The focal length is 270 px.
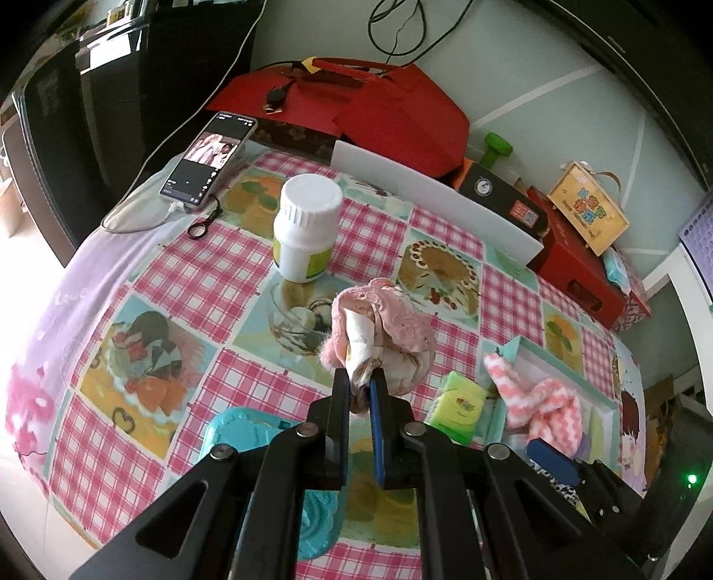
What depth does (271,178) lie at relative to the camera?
34.3 cm

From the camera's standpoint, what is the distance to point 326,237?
223 mm

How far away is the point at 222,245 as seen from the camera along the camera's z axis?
0.899 ft

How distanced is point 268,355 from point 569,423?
1.089 ft

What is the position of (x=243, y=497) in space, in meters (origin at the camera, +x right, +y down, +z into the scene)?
(-0.033, 0.056, 0.062)

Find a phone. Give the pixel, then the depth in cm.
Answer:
(209,161), 29.0 cm

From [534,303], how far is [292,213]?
372 millimetres

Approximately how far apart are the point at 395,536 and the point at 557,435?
0.20 metres

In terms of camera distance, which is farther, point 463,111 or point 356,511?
point 463,111

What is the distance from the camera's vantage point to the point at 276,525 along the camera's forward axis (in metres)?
0.04

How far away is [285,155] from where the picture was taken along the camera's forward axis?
0.38 m

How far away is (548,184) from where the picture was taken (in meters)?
0.55

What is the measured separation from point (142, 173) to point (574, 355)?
2.600 feet

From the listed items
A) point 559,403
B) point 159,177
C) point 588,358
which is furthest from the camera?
point 588,358

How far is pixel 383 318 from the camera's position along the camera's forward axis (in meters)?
0.12

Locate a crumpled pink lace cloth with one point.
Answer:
(387, 330)

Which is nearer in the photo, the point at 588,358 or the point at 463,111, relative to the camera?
the point at 588,358

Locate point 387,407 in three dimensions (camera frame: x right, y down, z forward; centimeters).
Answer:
(1.2, 3.6, 9.2)

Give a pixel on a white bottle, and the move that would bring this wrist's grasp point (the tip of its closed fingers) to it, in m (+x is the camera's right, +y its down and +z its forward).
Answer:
(308,227), offset (-0.037, -0.096, 0.075)

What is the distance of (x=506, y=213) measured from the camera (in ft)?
1.30
